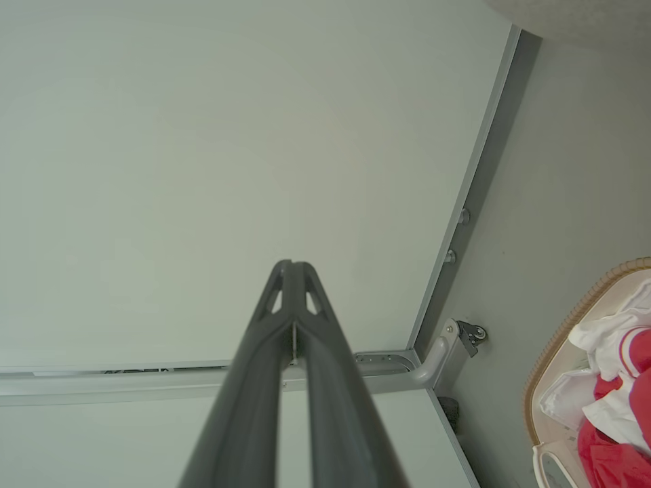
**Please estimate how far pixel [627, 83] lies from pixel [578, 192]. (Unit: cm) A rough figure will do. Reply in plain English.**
Looks like 16cm.

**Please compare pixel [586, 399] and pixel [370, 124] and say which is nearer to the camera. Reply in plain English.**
Pixel [586, 399] is closer to the camera.

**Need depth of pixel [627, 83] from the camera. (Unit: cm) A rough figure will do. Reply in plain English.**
Roughly 47cm.

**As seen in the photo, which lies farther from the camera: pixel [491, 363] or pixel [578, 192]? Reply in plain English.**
It's pixel [491, 363].

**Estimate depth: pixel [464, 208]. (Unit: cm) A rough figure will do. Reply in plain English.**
It's roughly 80cm from the lens.

